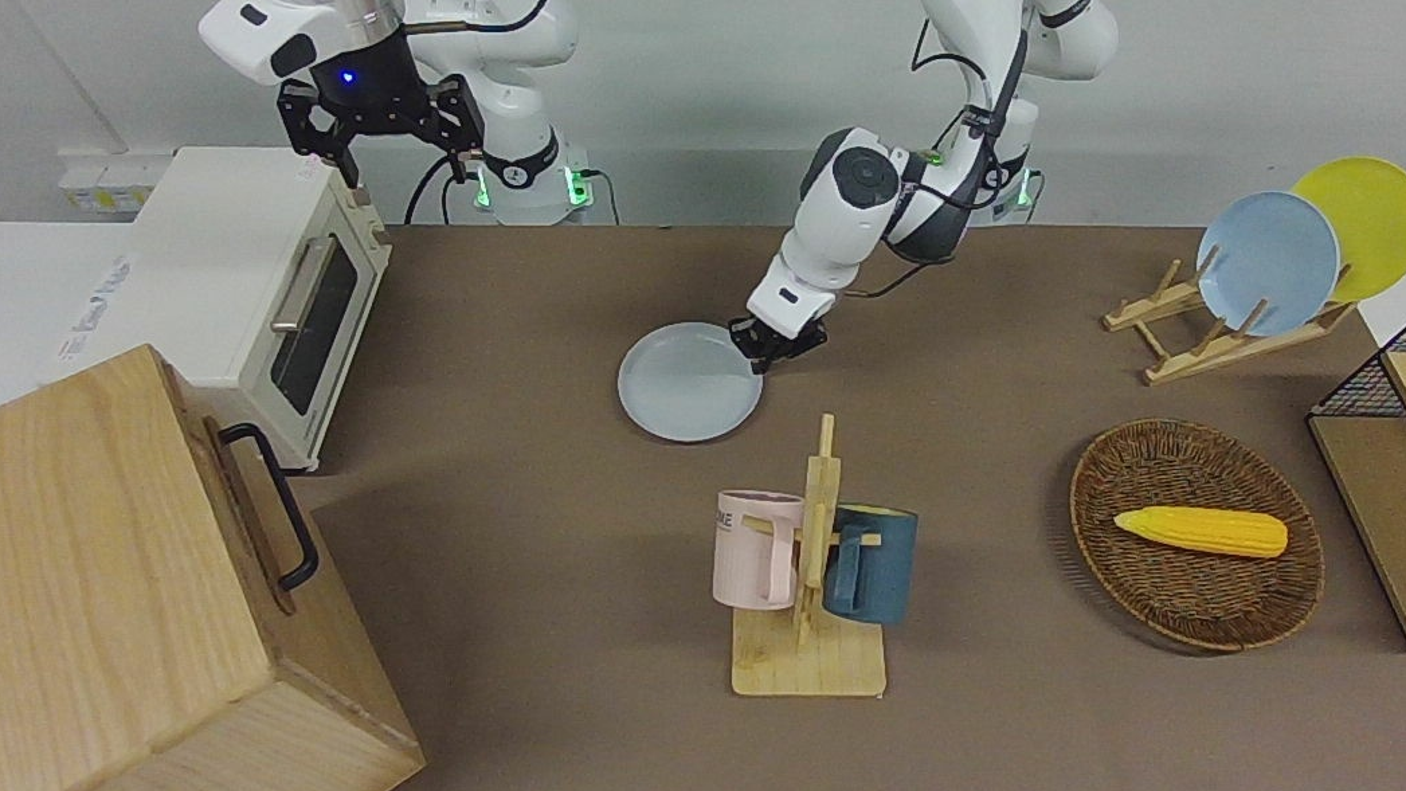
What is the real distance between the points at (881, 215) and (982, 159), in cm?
15.1
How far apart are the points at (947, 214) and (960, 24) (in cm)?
18.7
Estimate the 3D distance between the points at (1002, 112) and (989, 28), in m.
0.084
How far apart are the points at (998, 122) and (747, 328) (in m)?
0.359
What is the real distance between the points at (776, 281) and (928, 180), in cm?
19.6
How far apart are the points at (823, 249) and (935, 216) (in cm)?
13.6
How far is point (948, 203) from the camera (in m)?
0.879
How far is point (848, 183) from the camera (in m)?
0.795
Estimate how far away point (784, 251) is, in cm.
88.0
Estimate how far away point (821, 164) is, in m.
0.864
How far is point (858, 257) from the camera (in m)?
0.850
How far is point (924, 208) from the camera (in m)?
0.877
